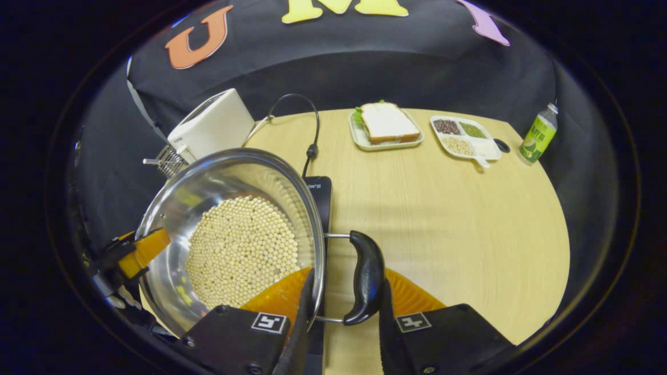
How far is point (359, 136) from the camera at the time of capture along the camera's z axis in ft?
1.242

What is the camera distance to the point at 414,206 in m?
0.273

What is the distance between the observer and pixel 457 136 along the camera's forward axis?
1.102 feet

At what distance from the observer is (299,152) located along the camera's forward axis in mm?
389

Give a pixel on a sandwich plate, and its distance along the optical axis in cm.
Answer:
(385, 125), 34.8 cm

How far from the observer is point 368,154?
358mm

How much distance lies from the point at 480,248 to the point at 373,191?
21.2 centimetres

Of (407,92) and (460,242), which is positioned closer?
(460,242)

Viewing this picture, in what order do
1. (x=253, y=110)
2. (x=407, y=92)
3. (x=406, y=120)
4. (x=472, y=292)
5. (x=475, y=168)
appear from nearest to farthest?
(x=472, y=292)
(x=475, y=168)
(x=406, y=120)
(x=407, y=92)
(x=253, y=110)

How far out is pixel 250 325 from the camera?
0.168 feet

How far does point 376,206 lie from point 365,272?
7.30 inches

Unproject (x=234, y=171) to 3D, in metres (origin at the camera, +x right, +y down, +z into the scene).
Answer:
(-0.124, -0.025, 0.206)

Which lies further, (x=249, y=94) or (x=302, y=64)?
(x=249, y=94)

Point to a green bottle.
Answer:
(537, 135)

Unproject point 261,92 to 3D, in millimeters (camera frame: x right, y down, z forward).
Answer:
(-243, -364, 510)

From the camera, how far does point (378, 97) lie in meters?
0.523

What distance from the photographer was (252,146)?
1.453ft

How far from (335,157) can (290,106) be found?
1.175 feet

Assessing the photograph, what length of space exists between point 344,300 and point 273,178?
0.638 ft
